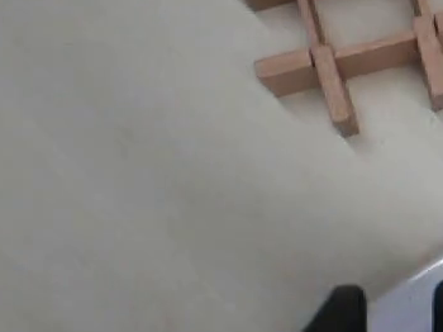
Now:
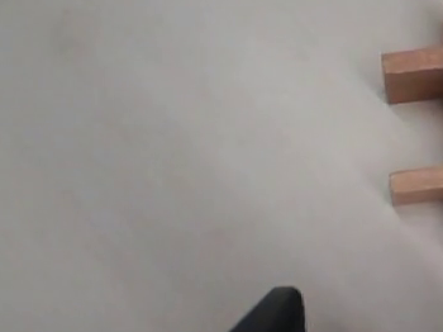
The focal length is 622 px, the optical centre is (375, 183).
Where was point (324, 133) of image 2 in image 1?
[203, 44]
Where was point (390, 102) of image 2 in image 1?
[254, 8]
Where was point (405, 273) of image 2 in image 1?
[286, 154]
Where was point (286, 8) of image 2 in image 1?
out of view
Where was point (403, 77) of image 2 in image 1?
out of view
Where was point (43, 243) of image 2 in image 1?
out of view
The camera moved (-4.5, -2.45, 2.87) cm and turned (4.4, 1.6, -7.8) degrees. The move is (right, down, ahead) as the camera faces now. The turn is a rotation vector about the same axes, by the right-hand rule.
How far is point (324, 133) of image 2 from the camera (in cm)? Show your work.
Same point in image 1: (203, 44)
Lens distortion: small
With the camera's turn undone = (203, 44) rotated by (-4.4, -1.6, 7.8) degrees = (204, 69)
Parallax in x = 204 - 324 = -120 px
Pixels from centre = 204 - 375 = -171 px
Depth = (focal length * move right - pixels from centre * move ahead) / parallax = (622 * (-4.5) - (-171) * 2.87) / (-120) = (-2799 - (-490.77)) / (-120) = -2308.23 / (-120) = 19.2 cm
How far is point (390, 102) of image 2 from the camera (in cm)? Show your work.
Same point in image 1: (254, 8)
Lens distortion: small
With the camera's turn undone = (254, 8) rotated by (-4.4, -1.6, 7.8) degrees = (260, 42)
Parallax in x = 260 - 390 = -130 px
Pixels from centre = 260 - 375 = -115 px
Depth = (focal length * move right - pixels from centre * move ahead) / parallax = (622 * (-4.5) - (-115) * 2.87) / (-130) = (-2799 - (-330.05)) / (-130) = -2468.95 / (-130) = 19.0 cm
